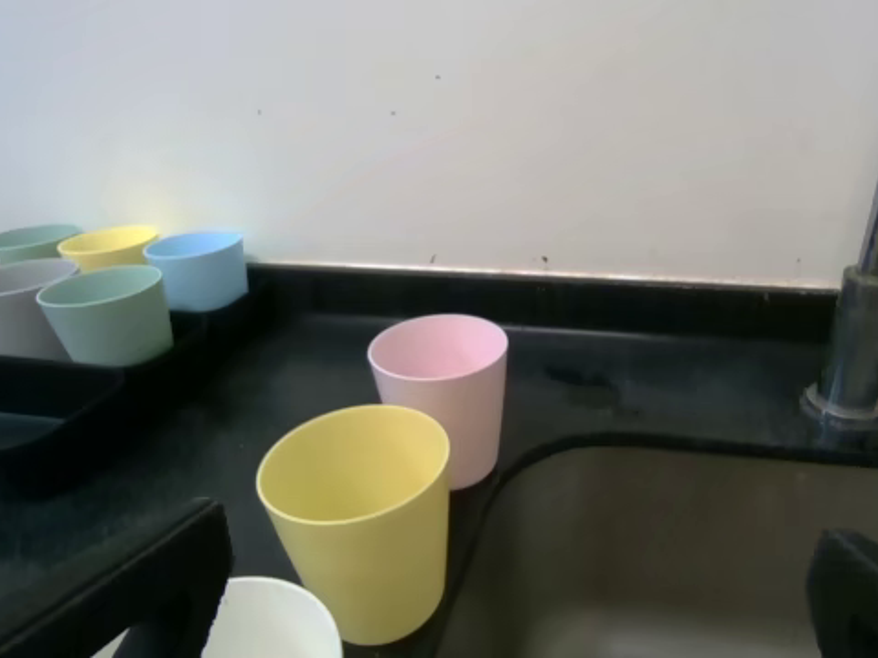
Weighing the yellow cup at pixel (352, 485) against the pink cup at pixel (438, 355) for camera distance, the nearer is the yellow cup.
The span of the yellow cup at pixel (352, 485) along its longest direction is 10.1 cm.
The yellow cup at pixel (352, 485) measures 6.8 cm across.
The tap at pixel (877, 335) lies at a distance from the pink cup at pixel (438, 355) of about 27.1 cm.
